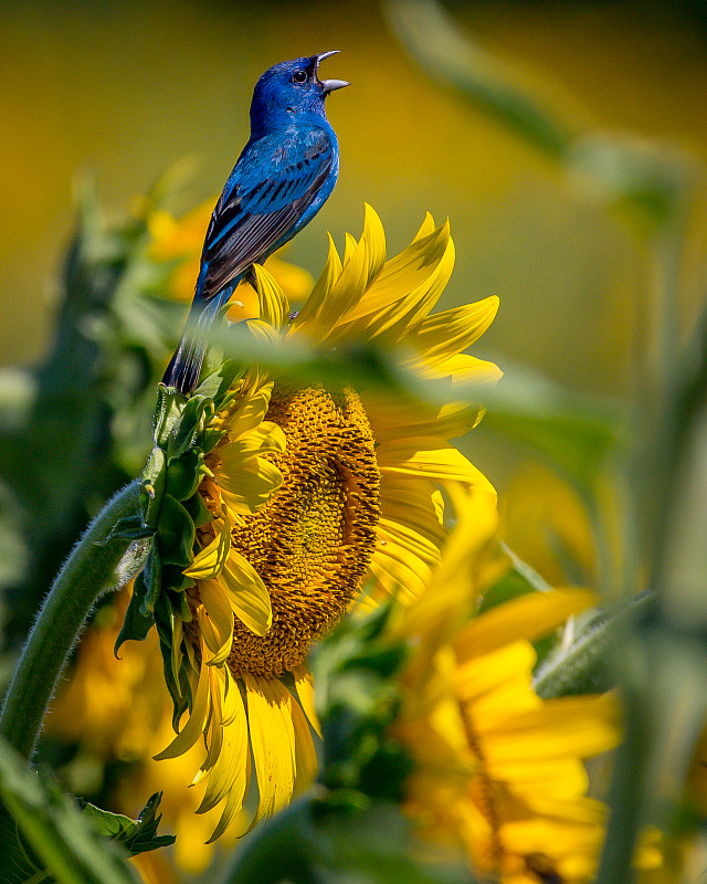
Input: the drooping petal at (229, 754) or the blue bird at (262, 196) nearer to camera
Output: The drooping petal
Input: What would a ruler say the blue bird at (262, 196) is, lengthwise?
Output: 0.138 m
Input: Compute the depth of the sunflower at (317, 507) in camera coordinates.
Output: 0.514 m
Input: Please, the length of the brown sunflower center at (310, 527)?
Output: 0.093 m
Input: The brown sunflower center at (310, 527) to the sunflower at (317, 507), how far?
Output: 0.007 m
